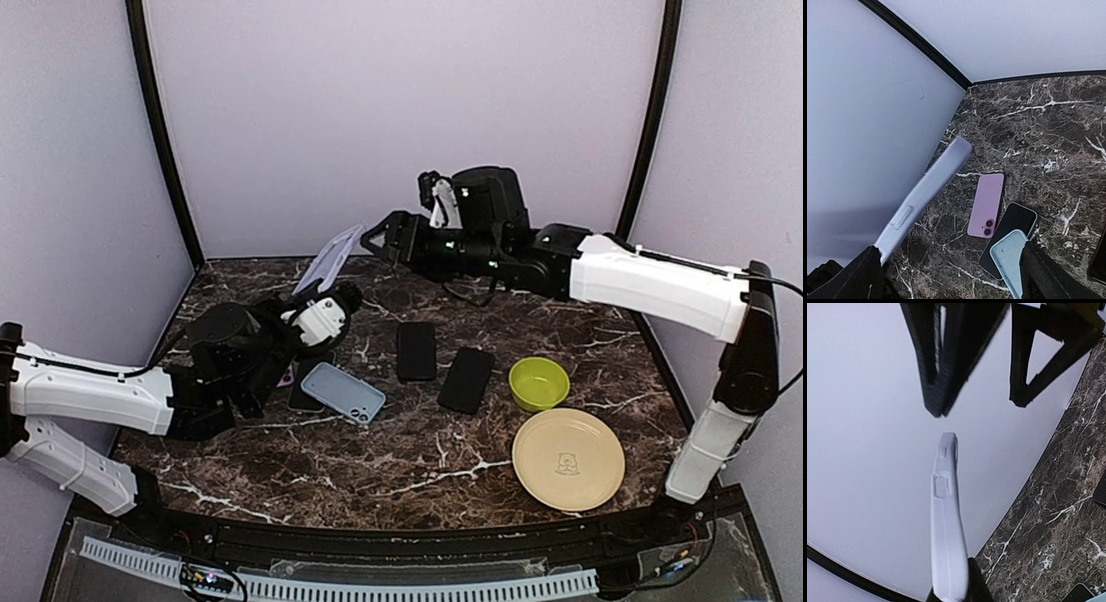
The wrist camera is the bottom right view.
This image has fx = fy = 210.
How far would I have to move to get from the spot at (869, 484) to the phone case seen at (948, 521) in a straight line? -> 21.4 inches.
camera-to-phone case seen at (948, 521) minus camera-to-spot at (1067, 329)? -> -1.2 inches.
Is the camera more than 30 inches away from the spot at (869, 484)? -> No.
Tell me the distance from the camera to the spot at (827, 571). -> 21.0 inches.
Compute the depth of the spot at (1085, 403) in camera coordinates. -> 20.1 inches.
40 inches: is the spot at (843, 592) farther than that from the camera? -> No.
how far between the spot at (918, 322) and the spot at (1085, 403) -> 22.5 inches.
